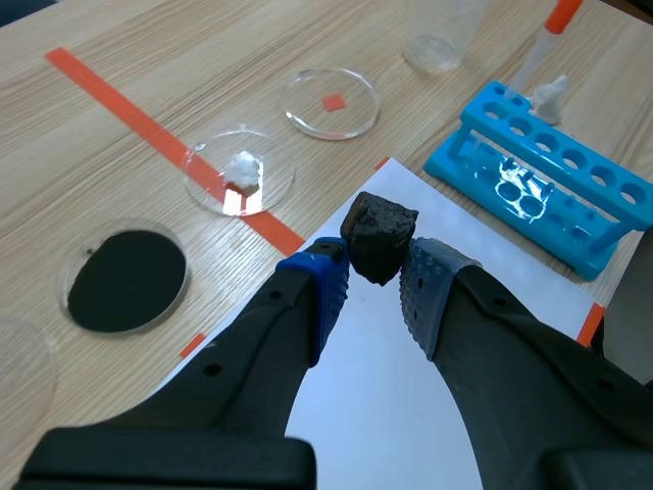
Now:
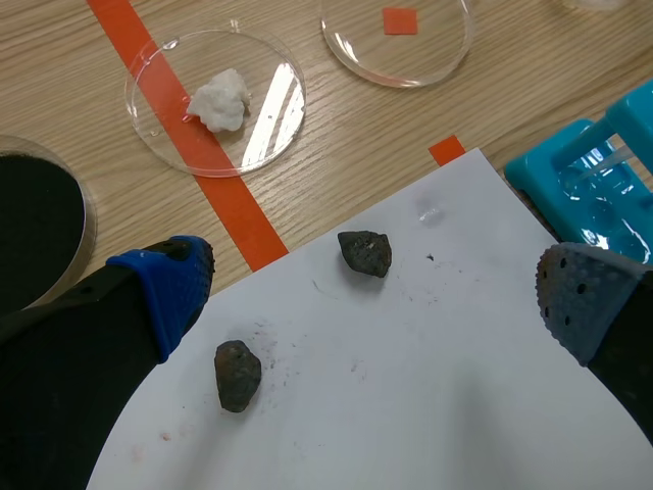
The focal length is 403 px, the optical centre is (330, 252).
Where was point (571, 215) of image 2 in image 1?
[471, 183]
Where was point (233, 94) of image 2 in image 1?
[250, 163]
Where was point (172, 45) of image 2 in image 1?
[202, 147]
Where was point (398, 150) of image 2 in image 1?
[356, 173]
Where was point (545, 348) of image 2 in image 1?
[482, 260]
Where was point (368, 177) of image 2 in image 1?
[344, 192]
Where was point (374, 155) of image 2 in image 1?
[343, 179]
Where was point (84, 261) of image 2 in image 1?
[188, 282]
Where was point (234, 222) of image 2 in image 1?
[272, 236]
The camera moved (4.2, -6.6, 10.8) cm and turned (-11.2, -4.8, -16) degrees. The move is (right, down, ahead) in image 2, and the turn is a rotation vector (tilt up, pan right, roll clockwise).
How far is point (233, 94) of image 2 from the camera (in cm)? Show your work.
Same point in image 1: (250, 163)
Lens distortion: small
Without the rotation = (250, 163) rotated by (11.2, 4.8, 16) degrees = (320, 62)
Shift in x = 320 - 233 = 87 px
Pixels from centre = 320 - 330 = -10 px
Depth = (focal length * move right - pixels from centre * move ahead) / shift = (403 * 4.2 - (-10) * 10.8) / 87 = (1692.6 - (-108)) / 87 = 1800.6 / 87 = 20.7 cm
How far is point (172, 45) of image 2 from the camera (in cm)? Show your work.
Same point in image 1: (202, 147)
Lens distortion: small
Without the rotation = (202, 147) rotated by (11.2, 4.8, 16) degrees = (276, 32)
Shift in x = 276 - 172 = 104 px
Pixels from centre = 276 - 330 = -54 px
Depth = (focal length * move right - pixels from centre * move ahead) / shift = (403 * 4.2 - (-54) * 10.8) / 104 = (1692.6 - (-583.2)) / 104 = 2275.8 / 104 = 21.9 cm
